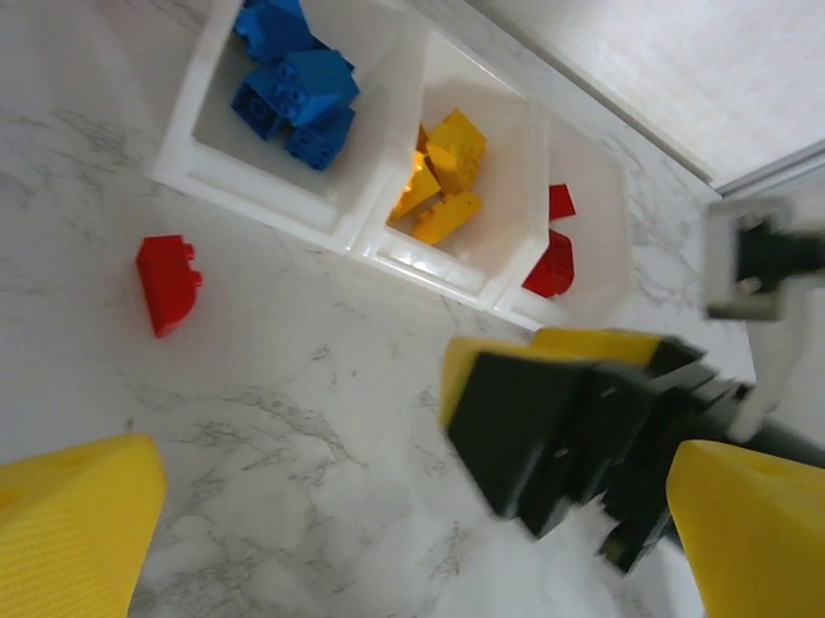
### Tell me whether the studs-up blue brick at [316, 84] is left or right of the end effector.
left

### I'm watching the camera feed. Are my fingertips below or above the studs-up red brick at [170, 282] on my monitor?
below

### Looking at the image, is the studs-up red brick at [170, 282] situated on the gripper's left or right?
left

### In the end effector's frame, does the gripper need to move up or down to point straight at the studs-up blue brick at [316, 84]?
up

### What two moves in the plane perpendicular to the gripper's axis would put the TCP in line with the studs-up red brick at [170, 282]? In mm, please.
left 127 mm and down 44 mm

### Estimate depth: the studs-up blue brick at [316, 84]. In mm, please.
approx. 306 mm

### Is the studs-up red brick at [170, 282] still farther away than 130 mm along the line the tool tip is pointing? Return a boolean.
true

